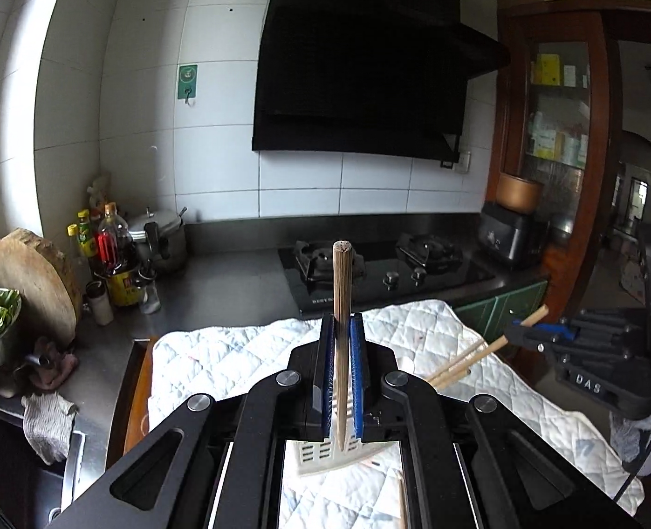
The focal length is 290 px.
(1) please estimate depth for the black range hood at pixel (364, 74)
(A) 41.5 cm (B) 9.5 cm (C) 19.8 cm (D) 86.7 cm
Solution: (D) 86.7 cm
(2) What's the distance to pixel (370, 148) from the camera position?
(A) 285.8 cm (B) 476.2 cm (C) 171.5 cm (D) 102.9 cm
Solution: (D) 102.9 cm
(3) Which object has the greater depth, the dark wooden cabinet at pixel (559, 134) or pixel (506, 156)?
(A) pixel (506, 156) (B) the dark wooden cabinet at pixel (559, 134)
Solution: (A) pixel (506, 156)
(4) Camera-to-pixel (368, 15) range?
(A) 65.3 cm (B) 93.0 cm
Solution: (A) 65.3 cm
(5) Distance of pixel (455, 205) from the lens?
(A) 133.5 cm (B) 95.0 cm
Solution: (A) 133.5 cm
